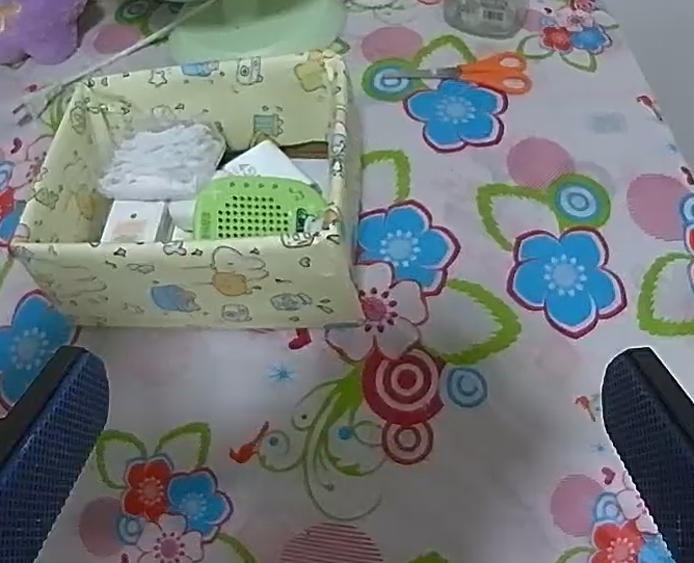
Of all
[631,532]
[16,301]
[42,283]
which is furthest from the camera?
[16,301]

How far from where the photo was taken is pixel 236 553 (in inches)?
13.32

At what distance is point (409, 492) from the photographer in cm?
34.9

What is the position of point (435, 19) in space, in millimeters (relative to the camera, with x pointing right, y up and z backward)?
(86, 251, -575)

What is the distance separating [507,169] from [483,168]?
1.8 centimetres

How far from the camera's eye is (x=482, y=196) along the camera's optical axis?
0.455 meters

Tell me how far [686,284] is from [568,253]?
88 mm

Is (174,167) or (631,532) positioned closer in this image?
(631,532)

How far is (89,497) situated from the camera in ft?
1.179

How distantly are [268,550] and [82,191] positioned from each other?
0.863ft

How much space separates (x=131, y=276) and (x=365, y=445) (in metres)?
0.166

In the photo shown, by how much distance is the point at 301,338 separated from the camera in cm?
41.0

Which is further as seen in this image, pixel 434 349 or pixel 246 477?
pixel 434 349

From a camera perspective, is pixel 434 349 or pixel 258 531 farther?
pixel 434 349

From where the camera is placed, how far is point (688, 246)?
16.27 inches

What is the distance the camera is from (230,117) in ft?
1.451

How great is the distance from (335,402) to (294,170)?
0.536ft

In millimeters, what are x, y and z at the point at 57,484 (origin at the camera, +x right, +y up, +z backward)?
(-48, -36, -96)

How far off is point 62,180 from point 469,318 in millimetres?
280

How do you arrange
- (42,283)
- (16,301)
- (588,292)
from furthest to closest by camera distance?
(16,301) > (588,292) > (42,283)

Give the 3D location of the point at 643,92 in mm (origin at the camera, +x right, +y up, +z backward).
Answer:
(261, 157, -499)

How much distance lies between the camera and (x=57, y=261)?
1.142 feet

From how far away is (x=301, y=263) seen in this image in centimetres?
33.8
